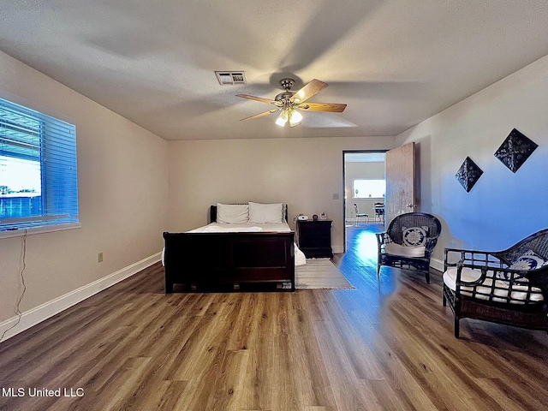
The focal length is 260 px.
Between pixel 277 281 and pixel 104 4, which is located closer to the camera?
pixel 104 4

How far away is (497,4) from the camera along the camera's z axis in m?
1.68

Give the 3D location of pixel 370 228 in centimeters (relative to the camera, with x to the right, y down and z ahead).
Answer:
(347, 82, 923)

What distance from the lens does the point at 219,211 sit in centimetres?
496

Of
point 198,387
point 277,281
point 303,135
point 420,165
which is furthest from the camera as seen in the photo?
point 303,135

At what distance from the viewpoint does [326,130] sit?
479 centimetres

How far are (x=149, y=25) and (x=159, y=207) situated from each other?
369 cm

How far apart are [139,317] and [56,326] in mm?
686

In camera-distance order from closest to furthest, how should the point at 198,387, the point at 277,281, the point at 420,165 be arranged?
the point at 198,387, the point at 277,281, the point at 420,165

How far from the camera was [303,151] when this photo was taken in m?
5.36

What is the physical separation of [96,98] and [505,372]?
15.1 ft

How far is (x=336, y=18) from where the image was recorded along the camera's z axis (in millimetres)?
1790

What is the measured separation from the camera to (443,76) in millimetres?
2680

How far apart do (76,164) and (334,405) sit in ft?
11.2

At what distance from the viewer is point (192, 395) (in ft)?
4.92

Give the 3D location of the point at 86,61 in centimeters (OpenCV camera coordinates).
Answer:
(-167, -129, 229)

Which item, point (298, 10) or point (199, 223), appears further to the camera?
point (199, 223)

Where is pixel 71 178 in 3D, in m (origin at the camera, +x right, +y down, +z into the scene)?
(-2.29, -0.30, 2.90)

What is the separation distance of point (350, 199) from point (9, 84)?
1032cm

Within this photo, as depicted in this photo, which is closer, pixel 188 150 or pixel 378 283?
pixel 378 283

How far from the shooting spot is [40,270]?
97.1 inches

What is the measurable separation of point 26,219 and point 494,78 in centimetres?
487

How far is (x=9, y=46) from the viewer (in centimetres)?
209
